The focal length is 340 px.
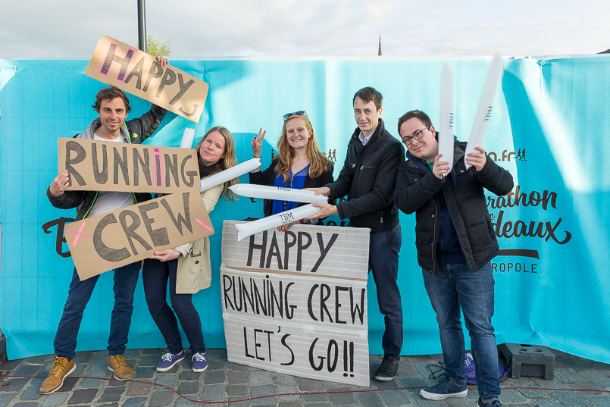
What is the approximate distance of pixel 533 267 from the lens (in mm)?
3285

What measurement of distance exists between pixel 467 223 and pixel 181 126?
2.71m

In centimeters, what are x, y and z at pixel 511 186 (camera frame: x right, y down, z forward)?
(132, -11, 216)

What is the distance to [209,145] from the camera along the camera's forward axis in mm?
2859

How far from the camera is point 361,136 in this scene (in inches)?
112

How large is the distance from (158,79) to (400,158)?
2.19 m

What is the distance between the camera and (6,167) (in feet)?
10.5

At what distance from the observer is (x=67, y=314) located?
269 cm

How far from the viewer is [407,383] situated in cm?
277

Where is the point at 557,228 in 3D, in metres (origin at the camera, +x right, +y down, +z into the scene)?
(2.41, 0.24, 3.23)

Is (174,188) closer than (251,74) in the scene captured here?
Yes

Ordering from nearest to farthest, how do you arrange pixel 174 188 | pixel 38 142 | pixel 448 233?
pixel 448 233, pixel 174 188, pixel 38 142

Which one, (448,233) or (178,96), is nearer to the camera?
(448,233)

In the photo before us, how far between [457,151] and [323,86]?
1611mm

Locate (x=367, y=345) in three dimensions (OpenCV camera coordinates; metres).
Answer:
(0.49, 1.12, 2.68)

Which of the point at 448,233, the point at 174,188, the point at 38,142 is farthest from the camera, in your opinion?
the point at 38,142

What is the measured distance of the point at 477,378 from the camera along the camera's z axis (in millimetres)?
2268

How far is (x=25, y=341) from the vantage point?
10.7 feet

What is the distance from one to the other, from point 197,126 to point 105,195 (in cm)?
108

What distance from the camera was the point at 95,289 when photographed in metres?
3.36

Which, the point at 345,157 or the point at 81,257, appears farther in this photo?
the point at 345,157

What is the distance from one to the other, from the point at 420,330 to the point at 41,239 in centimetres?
381

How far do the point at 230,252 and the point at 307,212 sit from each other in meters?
0.84
